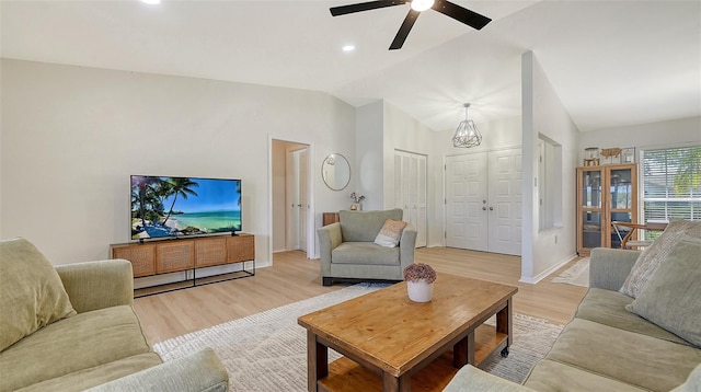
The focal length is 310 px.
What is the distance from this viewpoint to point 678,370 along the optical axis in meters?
1.02

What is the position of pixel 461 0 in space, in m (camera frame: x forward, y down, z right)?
(2.72, -1.74, 0.99)

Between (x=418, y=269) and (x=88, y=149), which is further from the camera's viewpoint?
(x=88, y=149)

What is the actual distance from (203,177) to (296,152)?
230cm

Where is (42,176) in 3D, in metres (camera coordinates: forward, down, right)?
(2.94, -0.18, -2.97)

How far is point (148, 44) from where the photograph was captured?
285 cm

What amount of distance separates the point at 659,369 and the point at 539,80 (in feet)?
12.0

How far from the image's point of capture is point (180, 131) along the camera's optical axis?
3699mm

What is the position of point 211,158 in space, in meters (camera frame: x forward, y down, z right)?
(3.94, -0.49, -1.79)

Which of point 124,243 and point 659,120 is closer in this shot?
point 124,243

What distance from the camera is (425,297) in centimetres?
179

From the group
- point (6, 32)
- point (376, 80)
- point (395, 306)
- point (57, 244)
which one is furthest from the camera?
point (376, 80)

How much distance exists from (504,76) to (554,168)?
5.91 ft

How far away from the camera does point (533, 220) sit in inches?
144

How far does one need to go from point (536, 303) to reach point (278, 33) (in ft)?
11.7

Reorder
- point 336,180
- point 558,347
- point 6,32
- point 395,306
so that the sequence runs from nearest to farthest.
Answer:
point 558,347
point 395,306
point 6,32
point 336,180

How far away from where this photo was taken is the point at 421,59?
3912mm

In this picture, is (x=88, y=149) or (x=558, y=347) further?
(x=88, y=149)

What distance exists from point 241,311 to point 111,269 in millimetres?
1268

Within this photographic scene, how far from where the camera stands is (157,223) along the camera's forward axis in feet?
11.0

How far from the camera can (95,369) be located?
1.05m

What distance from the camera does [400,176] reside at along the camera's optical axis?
5.59m

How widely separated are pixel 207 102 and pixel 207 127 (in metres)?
0.32
